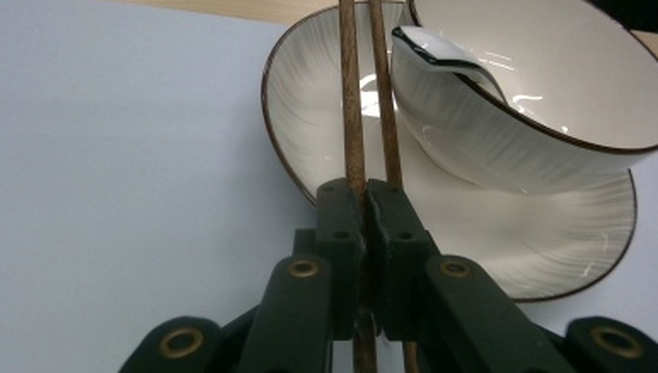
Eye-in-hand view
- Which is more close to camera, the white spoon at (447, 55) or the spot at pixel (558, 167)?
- The white spoon at (447, 55) is the nearer one.
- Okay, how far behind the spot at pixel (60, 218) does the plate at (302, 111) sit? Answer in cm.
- Something like 4.2 cm.
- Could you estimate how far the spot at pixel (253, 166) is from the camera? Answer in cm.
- Roughly 17.2 cm.
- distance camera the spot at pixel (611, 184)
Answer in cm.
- That's 17.8 cm.
